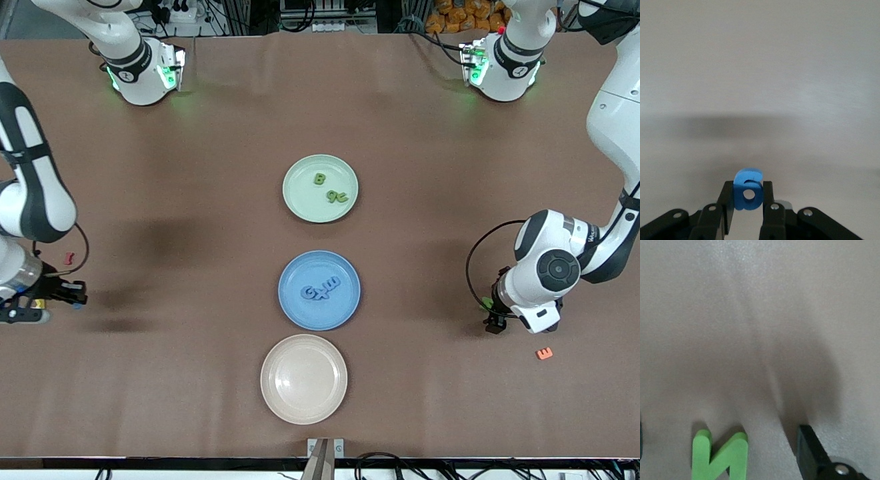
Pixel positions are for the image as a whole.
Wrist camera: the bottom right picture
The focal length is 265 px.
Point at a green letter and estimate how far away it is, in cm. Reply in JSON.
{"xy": [718, 459], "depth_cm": 14.1}
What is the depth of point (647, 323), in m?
0.143
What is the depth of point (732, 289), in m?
0.139
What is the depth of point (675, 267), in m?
0.139
